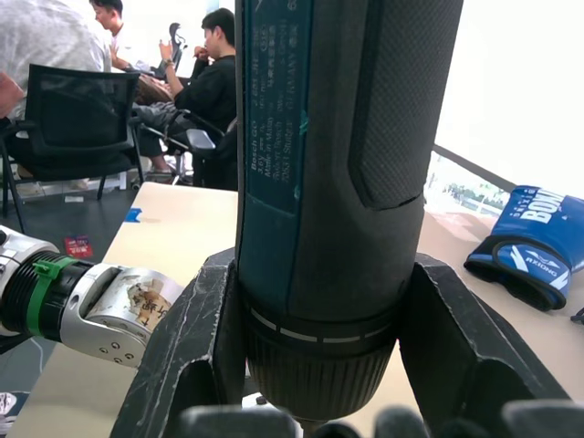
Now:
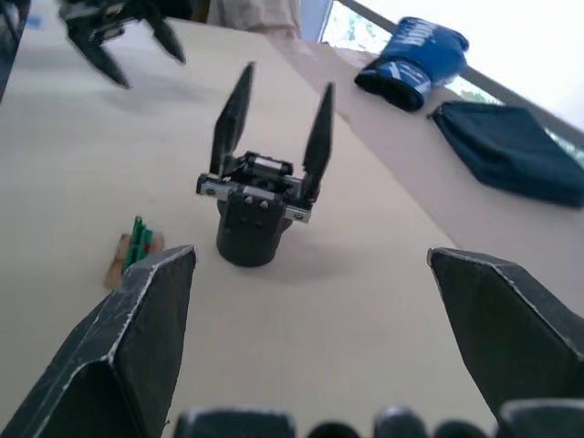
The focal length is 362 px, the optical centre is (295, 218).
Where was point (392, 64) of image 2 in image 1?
[514, 249]
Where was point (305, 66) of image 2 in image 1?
hidden
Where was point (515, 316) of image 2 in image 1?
on the gripper
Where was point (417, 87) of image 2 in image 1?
[553, 282]
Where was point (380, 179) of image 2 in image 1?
out of view
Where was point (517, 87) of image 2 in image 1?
out of view
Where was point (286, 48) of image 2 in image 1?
hidden
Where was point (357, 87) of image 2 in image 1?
[467, 273]
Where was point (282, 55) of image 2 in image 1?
hidden
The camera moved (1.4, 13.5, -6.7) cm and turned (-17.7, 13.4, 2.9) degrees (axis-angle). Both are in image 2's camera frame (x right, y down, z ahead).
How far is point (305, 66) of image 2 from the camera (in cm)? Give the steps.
In image 1: hidden, so can't triangulate
Depth ≈ 65.3 cm
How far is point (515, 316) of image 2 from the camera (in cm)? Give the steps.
In image 1: it moves with the camera, so can't triangulate
Depth ≈ 6.9 cm
